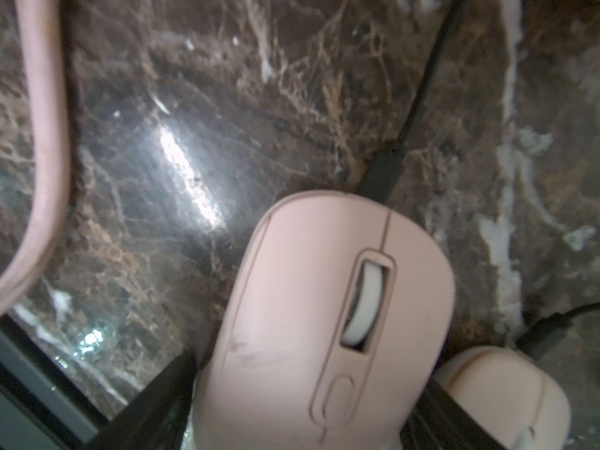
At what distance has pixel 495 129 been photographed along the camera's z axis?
0.078 meters

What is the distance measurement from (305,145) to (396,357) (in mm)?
60

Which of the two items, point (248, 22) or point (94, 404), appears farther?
point (94, 404)

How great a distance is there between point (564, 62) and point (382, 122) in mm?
53

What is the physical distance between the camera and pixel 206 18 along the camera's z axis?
0.064 m

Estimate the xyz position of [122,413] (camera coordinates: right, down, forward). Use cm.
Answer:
(-4.6, 4.5, 6.4)

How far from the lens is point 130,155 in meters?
0.072

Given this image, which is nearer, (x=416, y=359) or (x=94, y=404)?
(x=416, y=359)

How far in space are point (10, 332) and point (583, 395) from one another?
0.758 feet

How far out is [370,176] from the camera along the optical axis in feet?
0.256

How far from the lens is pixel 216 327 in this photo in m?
0.092

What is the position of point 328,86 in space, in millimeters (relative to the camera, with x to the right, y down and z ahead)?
(8, -36, 71)

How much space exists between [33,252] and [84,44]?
5.4 cm

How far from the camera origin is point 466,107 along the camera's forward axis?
75 mm

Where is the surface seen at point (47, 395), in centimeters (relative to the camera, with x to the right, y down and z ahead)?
(-9.8, 6.2, 9.4)

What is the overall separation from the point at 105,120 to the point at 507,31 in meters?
0.113

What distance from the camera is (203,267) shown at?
8.4 cm

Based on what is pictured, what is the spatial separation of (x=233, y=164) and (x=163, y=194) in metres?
0.024

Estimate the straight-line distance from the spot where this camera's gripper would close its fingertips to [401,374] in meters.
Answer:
0.043

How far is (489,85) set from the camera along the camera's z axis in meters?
0.074

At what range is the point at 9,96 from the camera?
0.065 m

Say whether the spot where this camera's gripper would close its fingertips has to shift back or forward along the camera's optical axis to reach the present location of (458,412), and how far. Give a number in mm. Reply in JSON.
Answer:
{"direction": "back", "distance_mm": 30}

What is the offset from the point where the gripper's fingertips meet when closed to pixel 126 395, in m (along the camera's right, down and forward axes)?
(-0.067, 0.014, 0.003)

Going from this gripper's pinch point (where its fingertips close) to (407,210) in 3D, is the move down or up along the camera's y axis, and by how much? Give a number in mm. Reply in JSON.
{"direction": "up", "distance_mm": 54}
